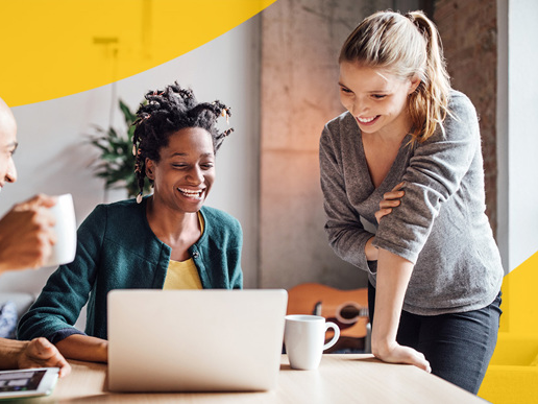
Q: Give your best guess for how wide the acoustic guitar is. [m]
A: 0.35 m
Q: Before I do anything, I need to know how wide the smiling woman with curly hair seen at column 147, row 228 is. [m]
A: 0.38 m
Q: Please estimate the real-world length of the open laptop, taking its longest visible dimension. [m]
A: 0.27 m
